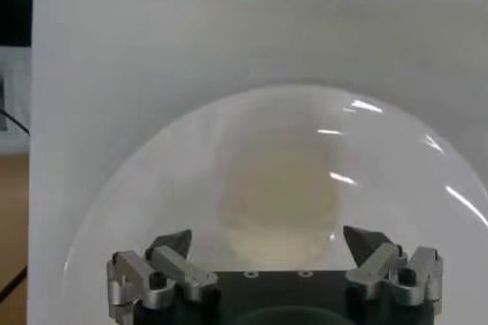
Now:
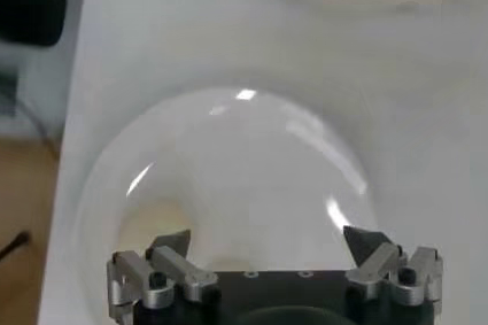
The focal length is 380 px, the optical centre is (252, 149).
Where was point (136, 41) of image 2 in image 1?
[122, 26]
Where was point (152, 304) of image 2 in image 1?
on the gripper
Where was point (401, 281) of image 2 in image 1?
on the gripper
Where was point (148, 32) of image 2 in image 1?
[140, 9]
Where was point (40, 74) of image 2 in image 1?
[28, 78]
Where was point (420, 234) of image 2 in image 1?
out of view
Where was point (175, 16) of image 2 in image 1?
out of view
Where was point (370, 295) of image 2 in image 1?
on the gripper
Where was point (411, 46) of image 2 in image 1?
out of view
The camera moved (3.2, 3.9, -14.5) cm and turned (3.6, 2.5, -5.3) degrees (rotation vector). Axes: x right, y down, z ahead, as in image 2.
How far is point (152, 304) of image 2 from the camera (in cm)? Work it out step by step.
Match in image 1: it moves with the camera, so can't triangulate
Depth ≈ 14.1 cm
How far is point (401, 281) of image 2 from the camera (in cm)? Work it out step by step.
Match in image 1: it moves with the camera, so can't triangulate
Depth ≈ 15.4 cm
